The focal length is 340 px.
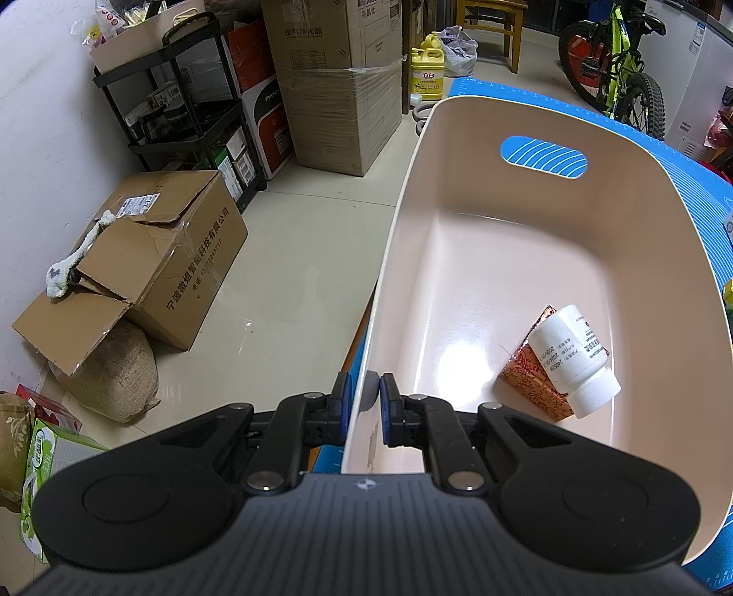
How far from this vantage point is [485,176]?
282 millimetres

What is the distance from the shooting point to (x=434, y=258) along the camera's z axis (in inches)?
11.25

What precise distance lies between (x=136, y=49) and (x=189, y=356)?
29.65 inches

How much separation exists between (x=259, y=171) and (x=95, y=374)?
2.498ft

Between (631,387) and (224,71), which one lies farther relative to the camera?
(224,71)

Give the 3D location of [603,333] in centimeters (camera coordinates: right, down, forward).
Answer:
(20.1, 2.9, 24.1)

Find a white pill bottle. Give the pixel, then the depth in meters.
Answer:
(572,358), 0.164 meters

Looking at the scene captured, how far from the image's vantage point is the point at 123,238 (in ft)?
2.034

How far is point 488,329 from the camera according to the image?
25.2cm

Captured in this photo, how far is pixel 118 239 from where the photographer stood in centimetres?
61.4

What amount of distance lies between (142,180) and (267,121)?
1.359 ft

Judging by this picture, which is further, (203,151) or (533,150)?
(203,151)

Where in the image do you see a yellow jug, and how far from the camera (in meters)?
[428,68], 1.155 meters

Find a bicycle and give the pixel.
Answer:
(618, 63)

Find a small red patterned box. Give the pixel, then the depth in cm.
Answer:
(536, 380), 19.7 cm

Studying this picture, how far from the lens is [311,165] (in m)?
1.068

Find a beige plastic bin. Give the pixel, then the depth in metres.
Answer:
(642,220), 0.216 metres

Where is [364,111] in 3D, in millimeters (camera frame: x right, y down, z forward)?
(-11, -530, 863)

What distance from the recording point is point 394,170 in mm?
1049

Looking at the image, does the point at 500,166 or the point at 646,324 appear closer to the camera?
the point at 646,324

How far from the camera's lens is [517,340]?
246 millimetres

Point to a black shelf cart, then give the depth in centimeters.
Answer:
(183, 106), 68.9 centimeters

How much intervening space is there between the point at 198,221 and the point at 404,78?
906 millimetres
